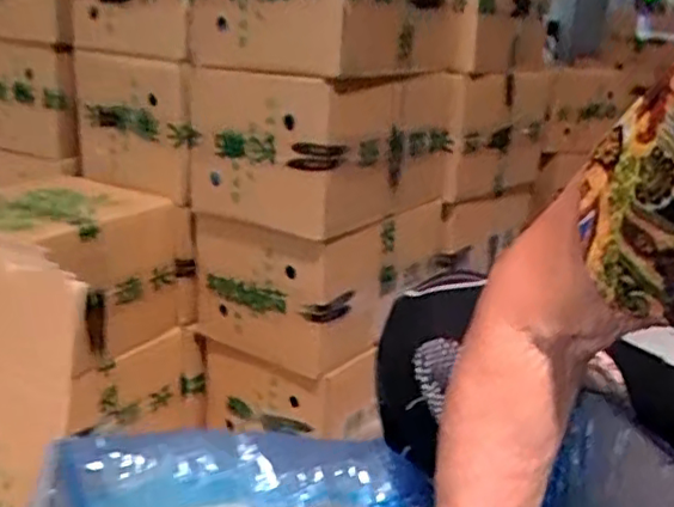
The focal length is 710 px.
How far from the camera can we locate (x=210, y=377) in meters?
1.012

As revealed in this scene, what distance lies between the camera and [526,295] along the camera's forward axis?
0.391 metres

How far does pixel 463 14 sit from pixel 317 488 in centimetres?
73.4

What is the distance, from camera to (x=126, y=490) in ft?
1.193

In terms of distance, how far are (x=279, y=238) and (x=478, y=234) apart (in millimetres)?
419

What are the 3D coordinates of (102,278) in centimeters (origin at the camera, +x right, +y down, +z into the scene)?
(-29.2, 3.0, 87.7)

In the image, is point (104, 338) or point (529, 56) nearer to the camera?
point (104, 338)

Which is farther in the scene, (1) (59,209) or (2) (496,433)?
(1) (59,209)

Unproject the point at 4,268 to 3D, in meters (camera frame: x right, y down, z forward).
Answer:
(-0.282, 0.013, 0.597)

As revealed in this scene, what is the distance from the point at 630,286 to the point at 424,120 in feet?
2.101

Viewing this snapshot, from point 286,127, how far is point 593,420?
0.492 m

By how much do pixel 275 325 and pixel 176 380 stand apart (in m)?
0.179

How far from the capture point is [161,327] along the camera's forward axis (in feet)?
3.060

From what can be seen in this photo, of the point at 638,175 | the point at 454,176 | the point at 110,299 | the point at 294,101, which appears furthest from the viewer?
the point at 454,176

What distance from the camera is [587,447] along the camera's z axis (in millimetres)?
408

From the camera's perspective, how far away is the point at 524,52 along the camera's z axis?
110.1cm

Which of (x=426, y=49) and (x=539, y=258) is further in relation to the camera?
(x=426, y=49)

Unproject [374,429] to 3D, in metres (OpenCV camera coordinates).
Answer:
(0.052, 0.245, 0.978)

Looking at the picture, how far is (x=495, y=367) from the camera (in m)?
0.391

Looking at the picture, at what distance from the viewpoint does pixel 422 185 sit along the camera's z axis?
38.68 inches

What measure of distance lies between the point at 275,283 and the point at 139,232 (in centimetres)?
17.8

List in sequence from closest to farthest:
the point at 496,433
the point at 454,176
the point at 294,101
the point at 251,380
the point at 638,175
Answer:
the point at 638,175 < the point at 496,433 < the point at 294,101 < the point at 251,380 < the point at 454,176

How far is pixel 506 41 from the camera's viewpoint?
1047 millimetres
